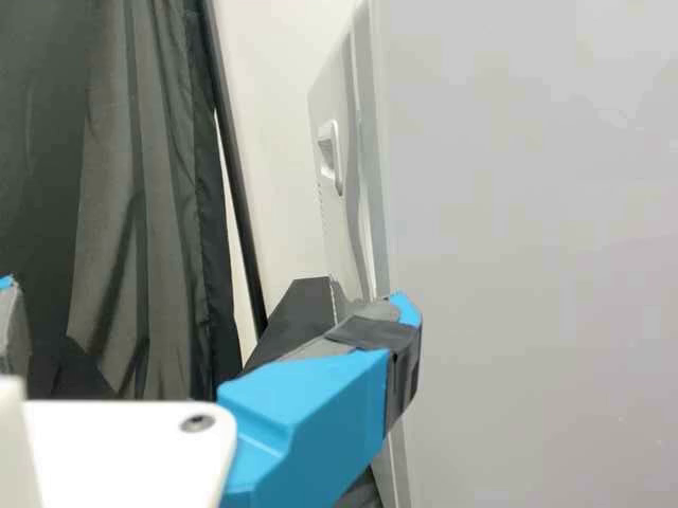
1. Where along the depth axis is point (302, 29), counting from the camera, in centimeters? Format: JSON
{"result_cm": 110.2}
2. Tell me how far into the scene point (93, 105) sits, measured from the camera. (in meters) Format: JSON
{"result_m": 0.840}
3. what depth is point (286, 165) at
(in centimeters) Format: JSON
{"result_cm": 122.9}
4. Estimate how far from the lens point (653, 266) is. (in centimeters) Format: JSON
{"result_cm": 21.9}
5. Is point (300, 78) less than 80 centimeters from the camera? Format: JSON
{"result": false}
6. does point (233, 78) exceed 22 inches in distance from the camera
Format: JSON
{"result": true}
